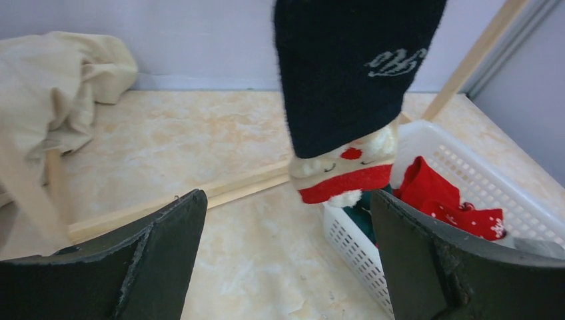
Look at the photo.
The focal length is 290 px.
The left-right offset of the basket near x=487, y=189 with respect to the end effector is 282 millimeters to the right.
